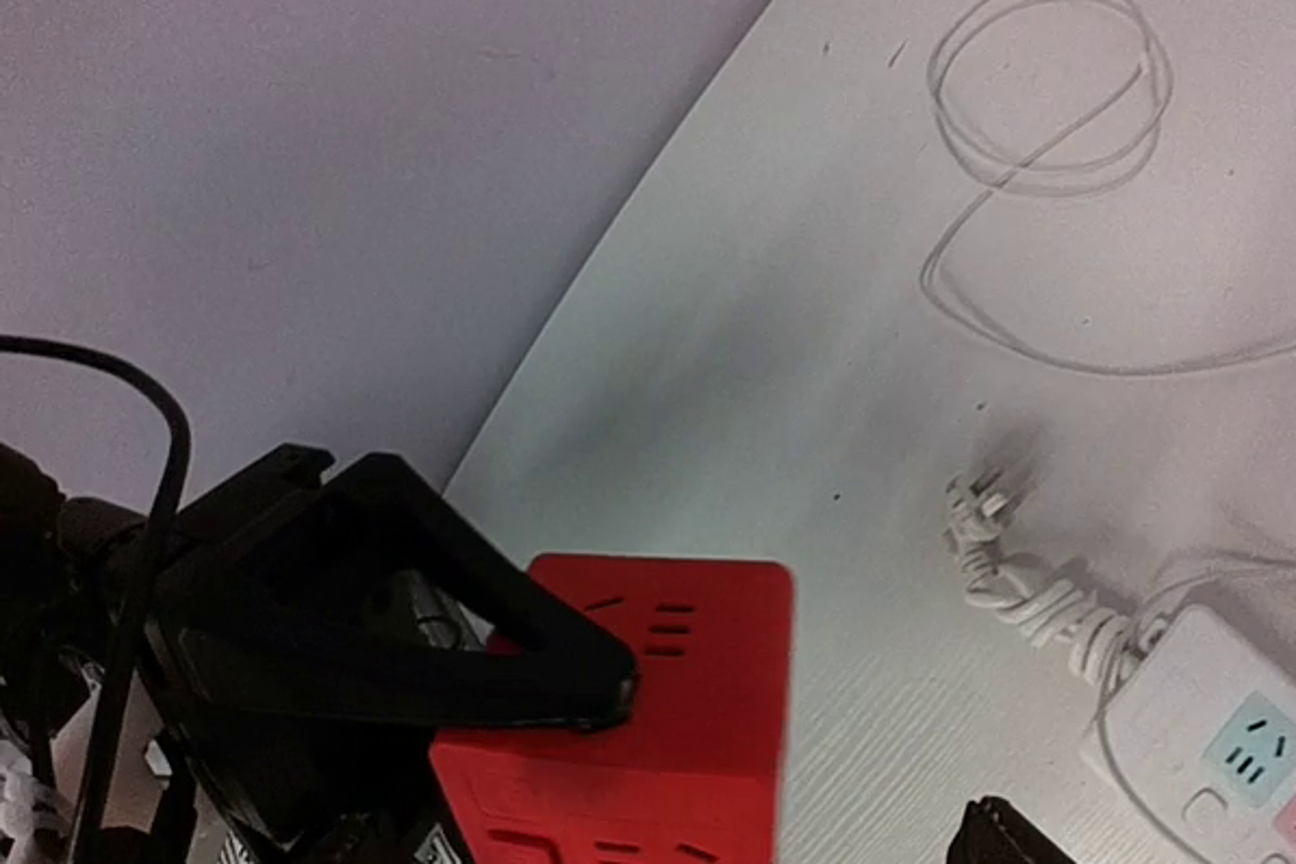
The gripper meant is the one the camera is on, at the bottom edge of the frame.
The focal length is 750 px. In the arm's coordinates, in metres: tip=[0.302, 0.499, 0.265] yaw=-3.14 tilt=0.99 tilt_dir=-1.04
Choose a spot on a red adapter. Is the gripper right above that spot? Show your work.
Red adapter: pixel (634, 830)
Where the gripper would land: (758, 840)
Gap right in the image ~ -0.020 m
Gap up in the image ~ 0.001 m
Image right, in the arm's axes = (cos(yaw), sin(yaw)) = (cos(-3.14), sin(-3.14)) = (-1.000, -0.002)
Image up, in the arm's axes = (-sin(yaw), cos(yaw)) = (0.002, -1.000)
Move = gap right * image right + gap up * image up = -0.020 * (-1.000, -0.002) + 0.001 * (0.002, -1.000) = (0.020, -0.001) m
Target = tip + move = (0.302, 0.499) + (0.020, -0.001) = (0.322, 0.498) m
Length of the move = sqrt(0.020**2 + (-0.001)**2) = 0.02002 m
Lined up (within 0.02 m)? 0.02002 >= 0.02, so no
